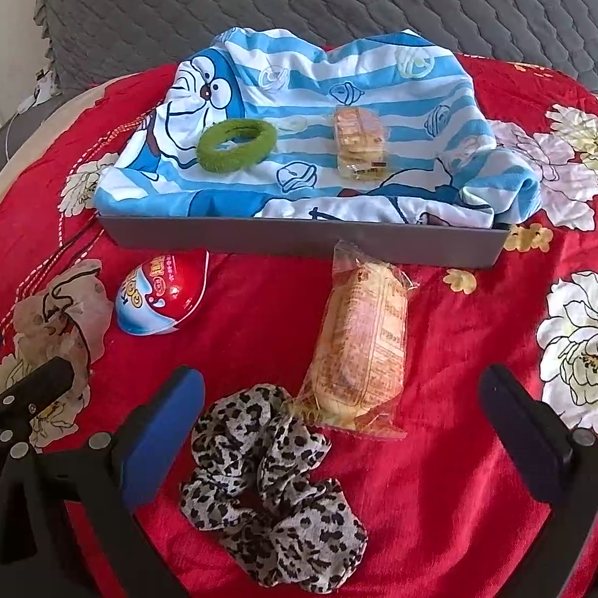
Does the wrapped snack fit in 7cm of space side to side?
A: No B: Yes
B: Yes
Which one is less deep in the scene, the grey tray or the red-and-blue egg-shaped toy?
A: the red-and-blue egg-shaped toy B: the grey tray
A: the red-and-blue egg-shaped toy
Please compare the leopard scrunchie at (266, 484) and the sheer beige scrunchie at (61, 321) and say which is nearer to the camera.
A: the leopard scrunchie B: the sheer beige scrunchie
A: the leopard scrunchie
Tell me the distance from the viewpoint to the red floral blanket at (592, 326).
A: 7.1cm B: 4.6cm C: 16.7cm D: 10.9cm
C: 16.7cm
Do you think the blue striped cartoon cloth or the wrapped cracker pack is closer to the camera?
A: the wrapped cracker pack B: the blue striped cartoon cloth
A: the wrapped cracker pack
Determine the distance from the red floral blanket to the blue striped cartoon cloth at (325, 108).
A: 31.4cm B: 48.5cm
A: 31.4cm
